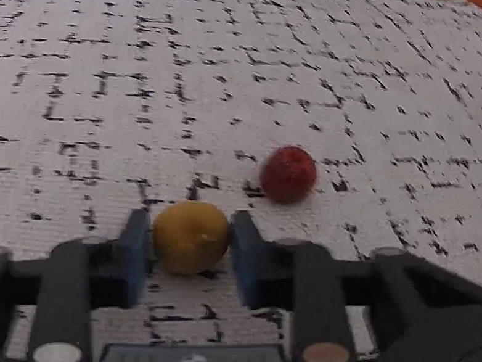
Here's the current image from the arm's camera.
(1) Pushing the yellow fruit seen at [190, 236] away from the red fruit seen at [287, 174]: left or right, camera view?
Solution: Left.
(2) If the image is rotated 180 degrees, which side of the yellow fruit seen at [190, 236] does the red fruit seen at [287, 174] end up on: left or right?
Solution: Left.
